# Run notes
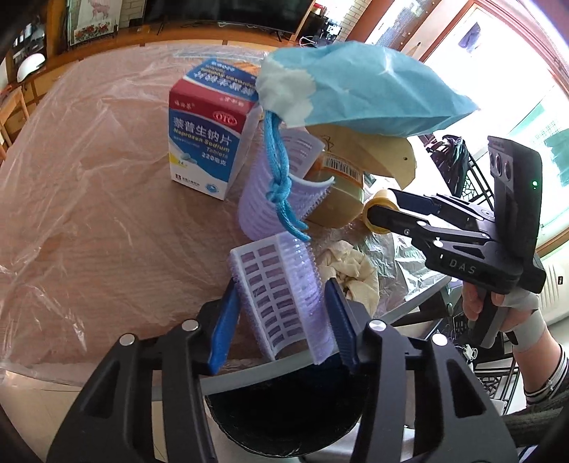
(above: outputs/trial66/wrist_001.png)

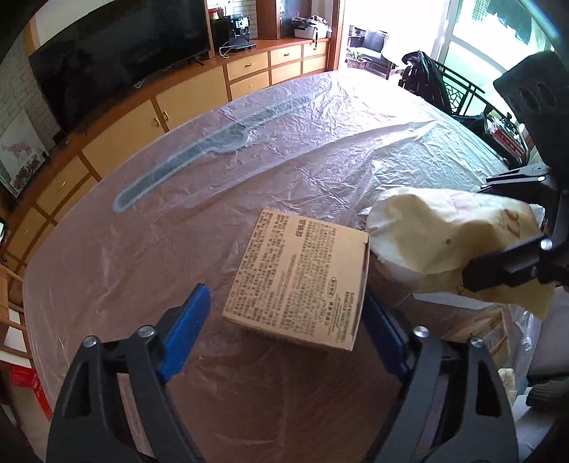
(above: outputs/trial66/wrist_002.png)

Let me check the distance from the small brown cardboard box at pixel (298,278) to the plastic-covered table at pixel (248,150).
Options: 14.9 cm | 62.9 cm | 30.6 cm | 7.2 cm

14.9 cm

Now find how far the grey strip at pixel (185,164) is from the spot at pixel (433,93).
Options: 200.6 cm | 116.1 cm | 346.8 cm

200.6 cm

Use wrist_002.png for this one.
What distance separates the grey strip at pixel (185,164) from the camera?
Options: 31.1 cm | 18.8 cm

18.8 cm

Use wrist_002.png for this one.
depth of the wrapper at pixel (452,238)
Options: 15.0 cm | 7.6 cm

7.6 cm

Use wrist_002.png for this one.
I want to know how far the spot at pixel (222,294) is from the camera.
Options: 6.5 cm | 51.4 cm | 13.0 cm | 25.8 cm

13.0 cm

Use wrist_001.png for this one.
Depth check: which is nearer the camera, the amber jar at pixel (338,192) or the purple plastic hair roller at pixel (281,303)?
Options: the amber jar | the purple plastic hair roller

the purple plastic hair roller

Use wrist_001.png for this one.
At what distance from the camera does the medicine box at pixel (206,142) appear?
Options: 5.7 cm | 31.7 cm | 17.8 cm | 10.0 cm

10.0 cm

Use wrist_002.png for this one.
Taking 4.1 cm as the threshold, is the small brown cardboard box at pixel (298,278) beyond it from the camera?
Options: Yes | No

Yes

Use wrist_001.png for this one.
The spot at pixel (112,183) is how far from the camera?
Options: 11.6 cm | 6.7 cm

11.6 cm

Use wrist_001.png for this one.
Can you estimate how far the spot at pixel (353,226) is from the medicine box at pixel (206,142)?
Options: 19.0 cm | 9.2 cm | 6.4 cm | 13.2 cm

13.2 cm

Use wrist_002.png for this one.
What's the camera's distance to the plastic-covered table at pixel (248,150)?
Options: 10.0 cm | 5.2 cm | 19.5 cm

19.5 cm

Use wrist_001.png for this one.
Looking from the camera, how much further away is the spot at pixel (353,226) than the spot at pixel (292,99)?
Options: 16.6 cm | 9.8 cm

9.8 cm

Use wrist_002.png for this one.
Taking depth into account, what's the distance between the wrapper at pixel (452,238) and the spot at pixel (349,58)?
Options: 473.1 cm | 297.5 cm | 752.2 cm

297.5 cm

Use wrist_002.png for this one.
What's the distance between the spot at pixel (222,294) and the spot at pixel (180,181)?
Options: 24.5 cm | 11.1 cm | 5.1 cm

11.1 cm

